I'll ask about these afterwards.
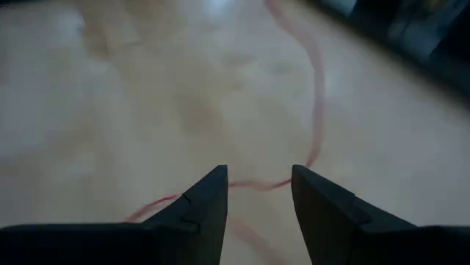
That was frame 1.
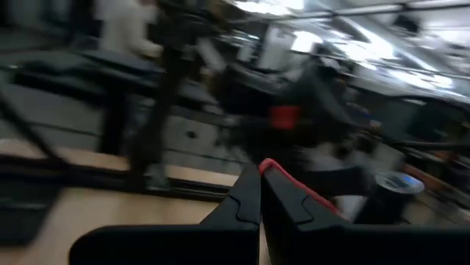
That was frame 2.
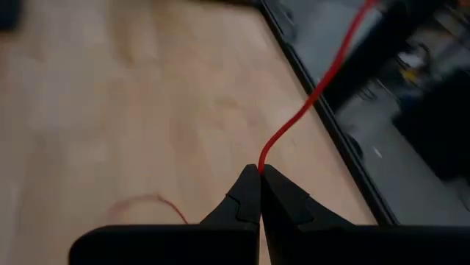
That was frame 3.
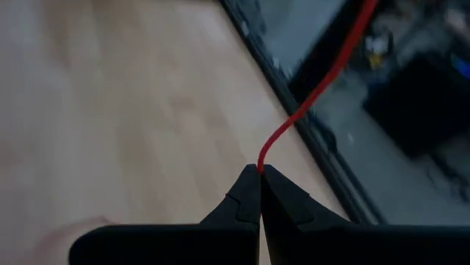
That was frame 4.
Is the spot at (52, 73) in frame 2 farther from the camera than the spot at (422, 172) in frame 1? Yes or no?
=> yes
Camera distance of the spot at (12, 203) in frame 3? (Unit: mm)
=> 254 mm
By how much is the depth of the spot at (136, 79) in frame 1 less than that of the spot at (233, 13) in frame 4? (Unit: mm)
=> 288 mm
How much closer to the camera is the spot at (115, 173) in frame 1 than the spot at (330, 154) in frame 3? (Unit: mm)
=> 222 mm
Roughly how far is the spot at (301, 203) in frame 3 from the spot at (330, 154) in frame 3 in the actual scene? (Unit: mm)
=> 402 mm
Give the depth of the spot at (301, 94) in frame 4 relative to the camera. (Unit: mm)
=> 1059 mm
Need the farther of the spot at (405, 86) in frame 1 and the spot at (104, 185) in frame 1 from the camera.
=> the spot at (405, 86) in frame 1
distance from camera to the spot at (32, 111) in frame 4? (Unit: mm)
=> 306 mm
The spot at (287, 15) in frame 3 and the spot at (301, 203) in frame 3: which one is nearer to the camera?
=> the spot at (301, 203) in frame 3
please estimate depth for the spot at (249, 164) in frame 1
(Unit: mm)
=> 225 mm
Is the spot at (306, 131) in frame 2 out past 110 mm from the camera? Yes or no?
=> yes
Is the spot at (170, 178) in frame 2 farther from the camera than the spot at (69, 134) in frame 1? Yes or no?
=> yes
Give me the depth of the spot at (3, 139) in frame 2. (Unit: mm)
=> 628 mm
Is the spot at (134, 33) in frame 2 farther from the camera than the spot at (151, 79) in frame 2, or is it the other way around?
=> the spot at (134, 33) in frame 2
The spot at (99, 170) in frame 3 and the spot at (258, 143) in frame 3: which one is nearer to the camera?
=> the spot at (99, 170) in frame 3
